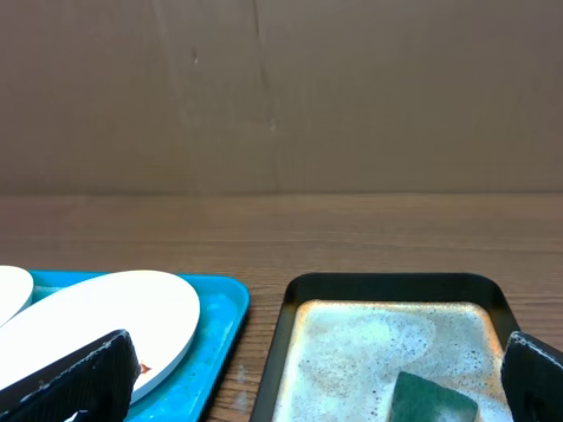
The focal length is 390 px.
Prompt: The smeared plate @ (143,302) stays where it is. Does the green sponge need to be moved left or right to reach it?
1: right
2: left
Response: 2

Prompt: Compared to the green sponge, which way vertically is the smeared plate @ (143,302) in the image, down or up?
1: down
2: up
Response: 2

Prompt: Camera-relative depth: does the green sponge move closer or farther to get to the smeared plate @ (143,302)?
1: closer
2: farther
Response: 2

